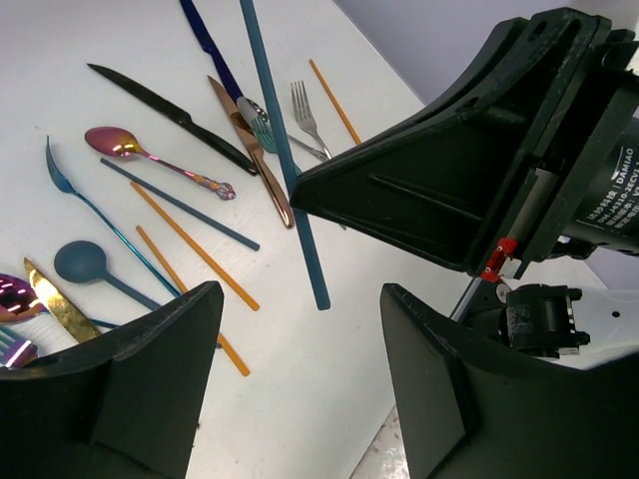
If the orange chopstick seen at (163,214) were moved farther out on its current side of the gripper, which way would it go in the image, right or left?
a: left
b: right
a
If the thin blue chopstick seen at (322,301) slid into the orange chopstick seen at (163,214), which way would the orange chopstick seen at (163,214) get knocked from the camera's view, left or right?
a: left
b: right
a
